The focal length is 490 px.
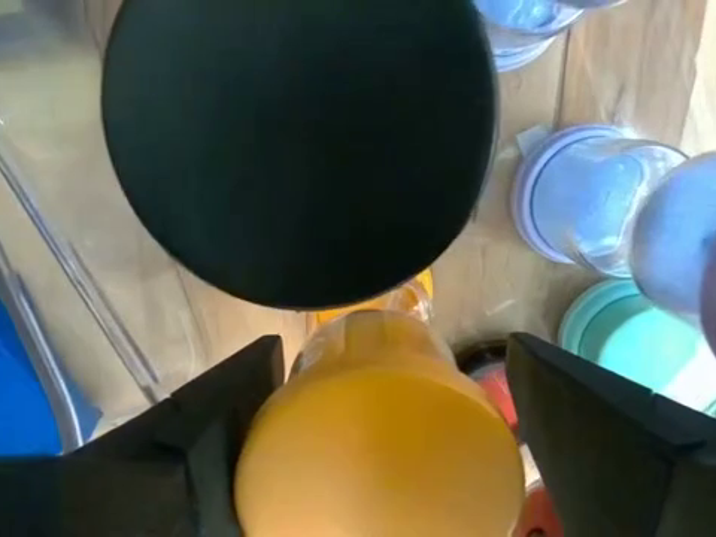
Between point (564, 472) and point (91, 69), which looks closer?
point (564, 472)

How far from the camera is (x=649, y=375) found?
16.7cm

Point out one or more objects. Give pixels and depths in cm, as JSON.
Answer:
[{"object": "small orange-capped hourglass timer", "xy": [379, 448], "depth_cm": 6.5}]

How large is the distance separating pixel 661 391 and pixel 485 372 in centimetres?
6.6

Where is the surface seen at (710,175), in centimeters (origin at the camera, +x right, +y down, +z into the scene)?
(7.1, -1.9, 9.6)

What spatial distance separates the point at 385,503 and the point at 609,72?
5.80 inches

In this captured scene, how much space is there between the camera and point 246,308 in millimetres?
170

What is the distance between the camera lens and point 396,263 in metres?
0.059

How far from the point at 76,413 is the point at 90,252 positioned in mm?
55

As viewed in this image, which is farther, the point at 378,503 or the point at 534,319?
the point at 534,319

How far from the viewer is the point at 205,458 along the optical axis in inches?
2.46

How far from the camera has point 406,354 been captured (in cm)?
7.0

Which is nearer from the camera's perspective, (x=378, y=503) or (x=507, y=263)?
(x=378, y=503)

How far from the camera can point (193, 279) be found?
16.7 cm

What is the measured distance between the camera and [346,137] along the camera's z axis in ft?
0.181

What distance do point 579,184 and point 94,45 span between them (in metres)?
0.151

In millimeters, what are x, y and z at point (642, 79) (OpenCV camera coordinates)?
(90, -60, 152)

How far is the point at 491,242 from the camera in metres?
0.166
